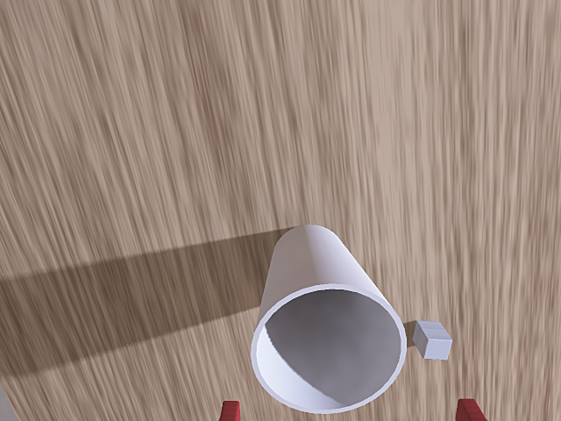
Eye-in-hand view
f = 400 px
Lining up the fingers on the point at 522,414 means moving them 20.9 cm to the right and 21.4 cm down.
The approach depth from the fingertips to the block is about 18.1 cm.
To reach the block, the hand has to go right.
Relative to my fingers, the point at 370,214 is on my right.
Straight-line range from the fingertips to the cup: 17.3 cm.
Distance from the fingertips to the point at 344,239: 20.8 cm.
